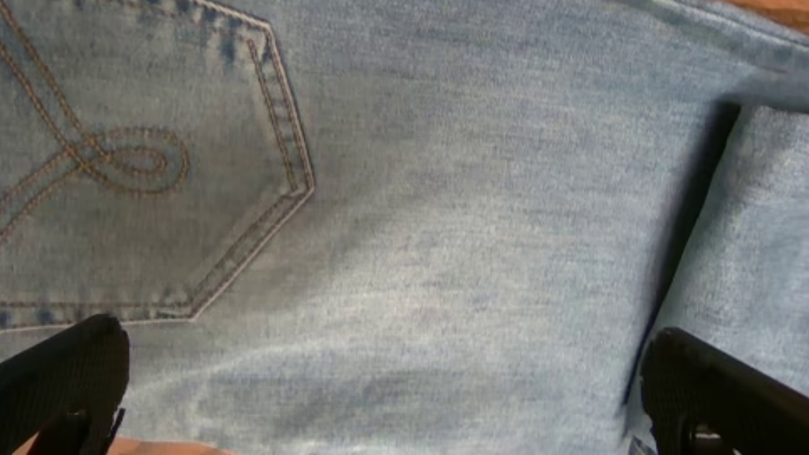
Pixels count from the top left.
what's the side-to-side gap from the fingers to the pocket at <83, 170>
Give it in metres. 0.105 metres to the left
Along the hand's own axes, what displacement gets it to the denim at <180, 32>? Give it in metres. 0.068 metres to the left; 0.030 metres up; 0.106 metres forward
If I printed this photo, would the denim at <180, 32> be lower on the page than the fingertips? no
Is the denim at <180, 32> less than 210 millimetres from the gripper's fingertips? yes
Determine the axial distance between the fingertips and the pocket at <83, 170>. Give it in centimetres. 9.4 centimetres
